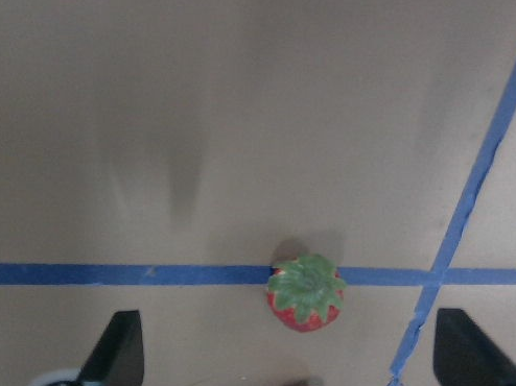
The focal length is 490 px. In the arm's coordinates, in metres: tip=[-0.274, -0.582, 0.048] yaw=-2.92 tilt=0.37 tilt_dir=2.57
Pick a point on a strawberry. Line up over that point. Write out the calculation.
Strawberry: at (304, 289)
Spot straight below the gripper: (248, 244)
Error right in the image ≈ 0.016 m
Error up in the image ≈ -0.010 m
Image right, in the arm's axes = (cos(yaw), sin(yaw)) = (cos(-2.92), sin(-2.92)) = (-0.976, -0.220)
Image up, in the arm's axes = (-sin(yaw), cos(yaw)) = (0.220, -0.976)
Move = error right × image right + error up × image up = 0.016 × (-0.976, -0.220) + (-0.010) × (0.220, -0.976) = (-0.018, 0.006) m
Goal = tip + move = (-0.274, -0.582) + (-0.018, 0.006) = (-0.292, -0.576) m
Length of the move = √((-0.018)² + 0.006²) = 0.019 m
Lined up already (within 0.02 m)? 0.019 < 0.02, so yes
